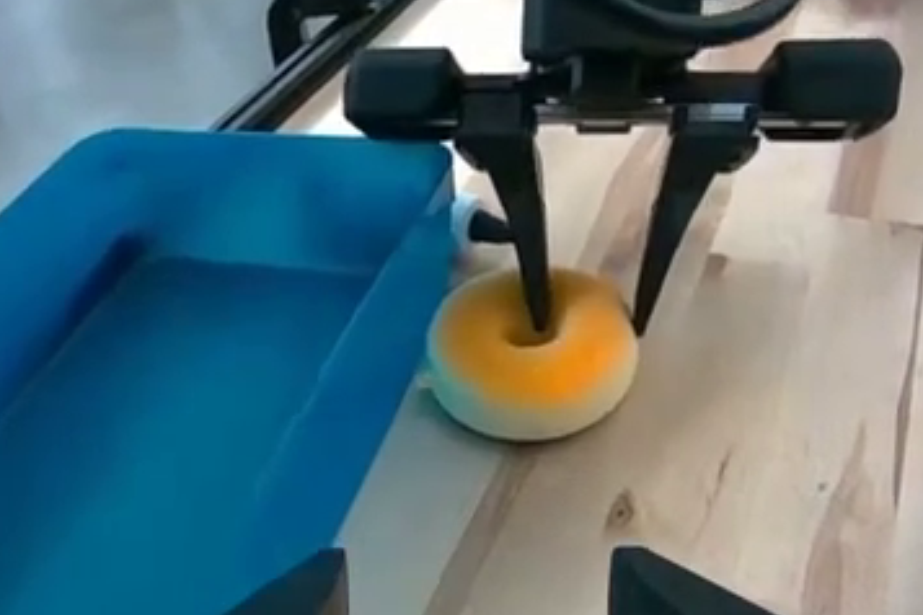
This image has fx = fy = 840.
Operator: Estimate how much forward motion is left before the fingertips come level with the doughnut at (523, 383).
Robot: about 0.191 metres
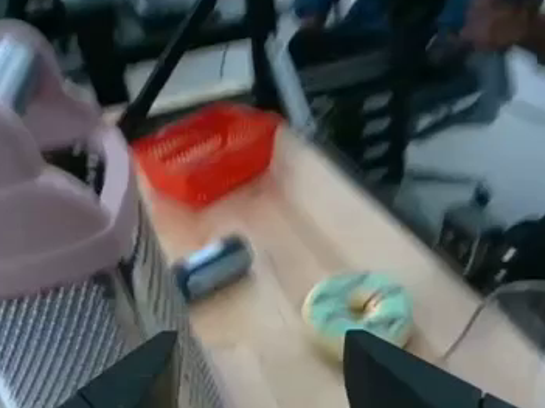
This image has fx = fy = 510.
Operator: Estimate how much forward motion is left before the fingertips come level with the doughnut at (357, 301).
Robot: about 0.250 metres
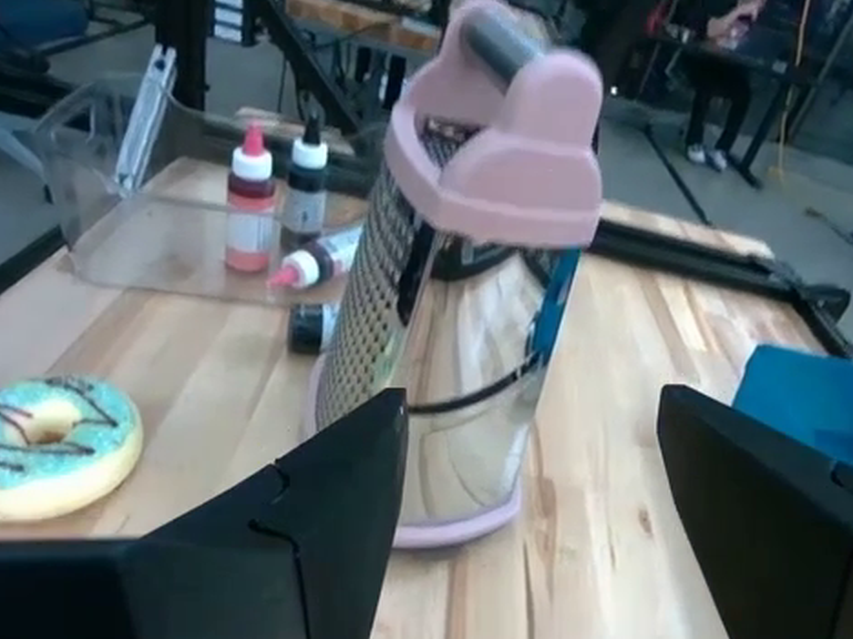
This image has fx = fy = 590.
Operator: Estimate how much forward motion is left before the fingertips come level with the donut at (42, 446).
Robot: about 0.147 metres
